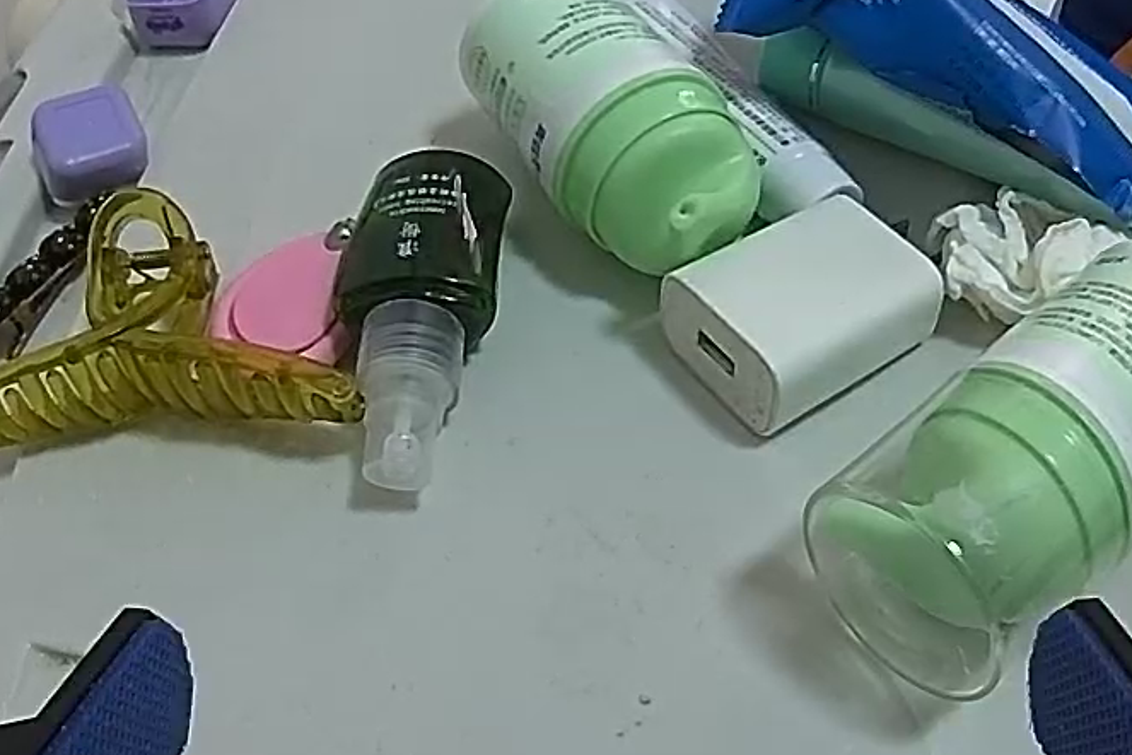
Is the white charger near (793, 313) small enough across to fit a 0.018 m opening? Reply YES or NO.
NO
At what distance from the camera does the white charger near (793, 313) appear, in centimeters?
22.2
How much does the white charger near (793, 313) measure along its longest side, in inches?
2.3
